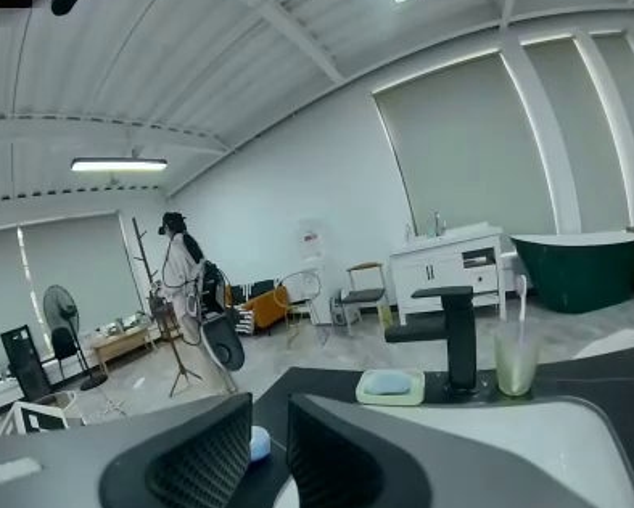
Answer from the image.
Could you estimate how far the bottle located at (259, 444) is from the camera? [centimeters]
29.5
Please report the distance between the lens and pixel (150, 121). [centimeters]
205.6
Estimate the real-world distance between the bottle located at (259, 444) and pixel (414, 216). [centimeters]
271.2
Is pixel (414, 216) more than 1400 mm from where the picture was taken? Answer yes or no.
Yes
